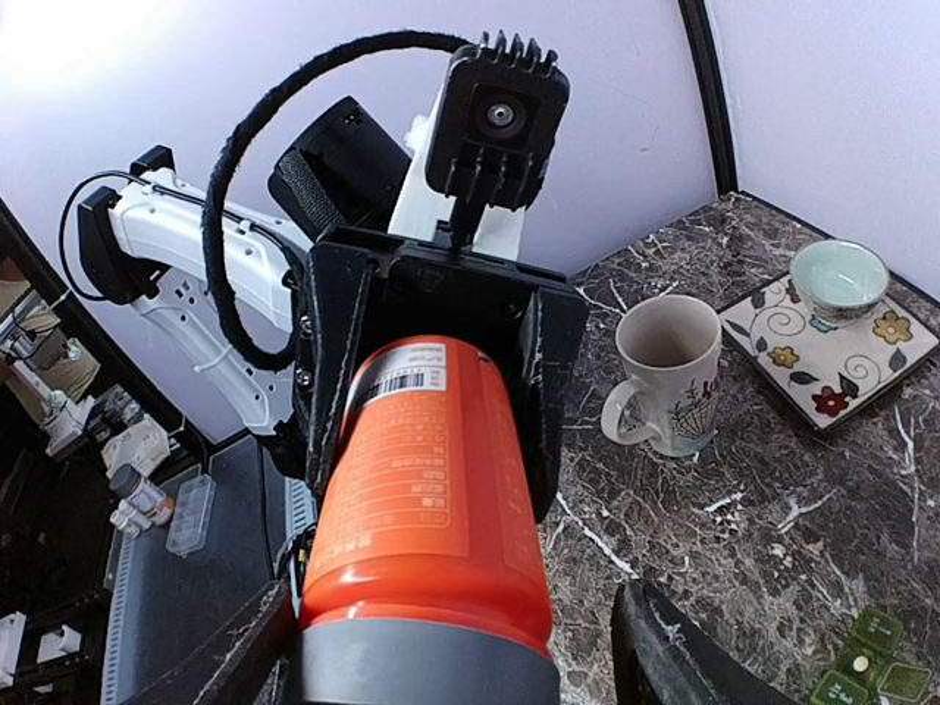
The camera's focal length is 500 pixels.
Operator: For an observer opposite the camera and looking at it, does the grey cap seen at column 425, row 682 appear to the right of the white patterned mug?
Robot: Yes.
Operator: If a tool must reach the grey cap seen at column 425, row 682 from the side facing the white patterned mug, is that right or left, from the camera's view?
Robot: Right.
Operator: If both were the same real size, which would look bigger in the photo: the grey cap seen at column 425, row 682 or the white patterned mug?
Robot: The grey cap.
